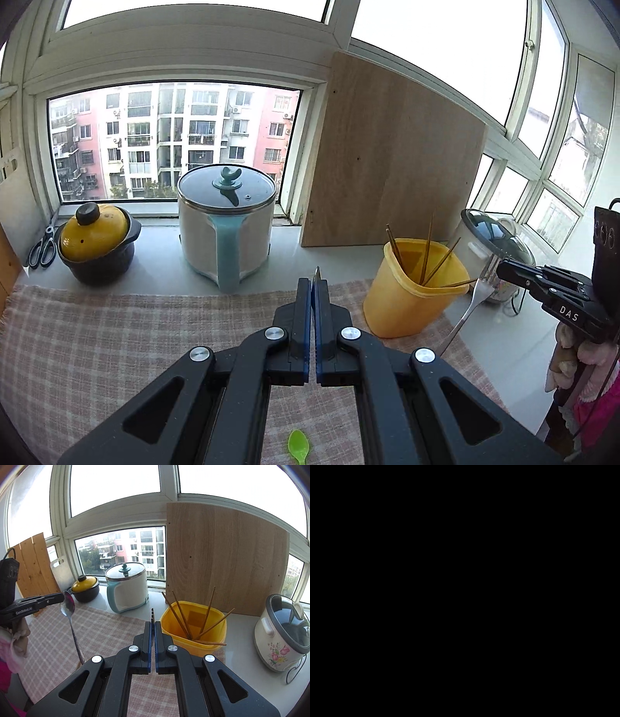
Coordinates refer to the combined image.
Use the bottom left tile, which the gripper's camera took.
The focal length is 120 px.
the surface at (53,591) depth (centimetres): 58
closer: the spoon at (68,605) or the surface at (151,551): spoon at (68,605)
Distance (the spoon at (68,605), the surface at (178,567)) (centimetres): 38
the surface at (114,522) to the surface at (103,500) dist (centimetres): 16
distant one of the surface at (103,500), the surface at (246,554): surface at (103,500)
